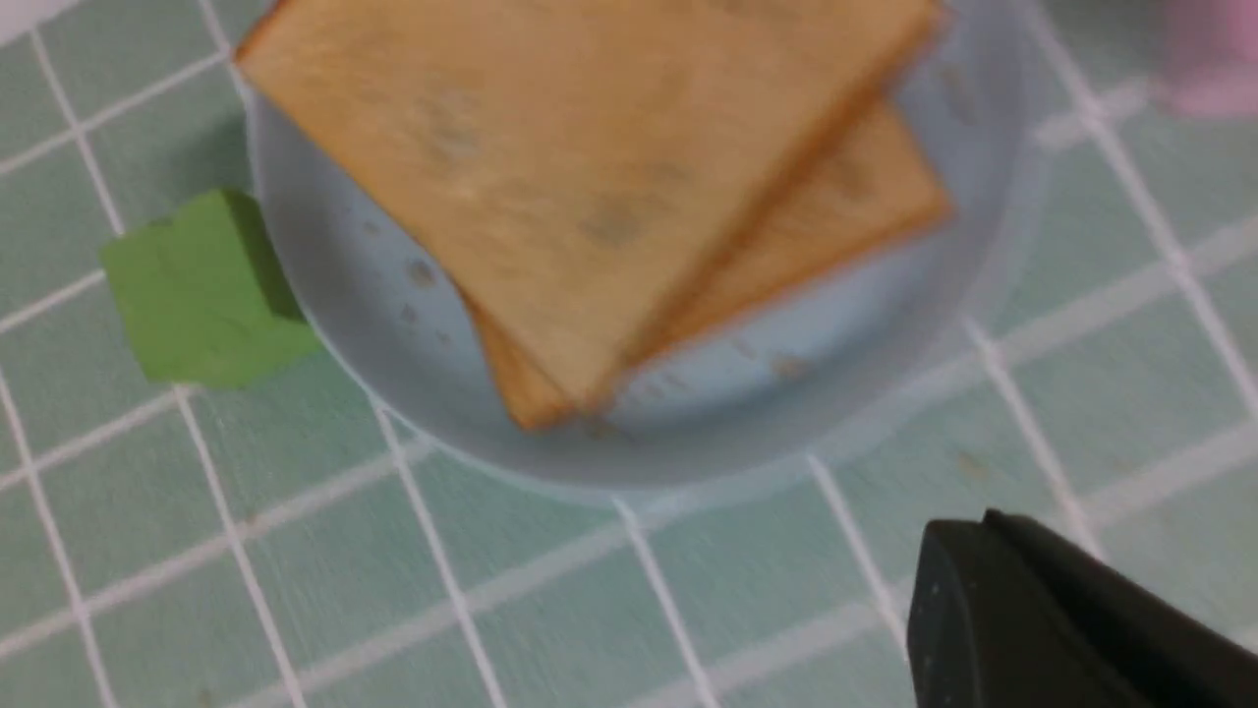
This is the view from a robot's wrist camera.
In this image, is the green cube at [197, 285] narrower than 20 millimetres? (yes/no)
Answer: no
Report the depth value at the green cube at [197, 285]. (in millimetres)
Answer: Somewhere near 212 millimetres.
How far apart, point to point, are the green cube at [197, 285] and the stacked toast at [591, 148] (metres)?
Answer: approx 0.100 metres
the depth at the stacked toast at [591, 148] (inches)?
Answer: Roughly 7.8 inches from the viewpoint.
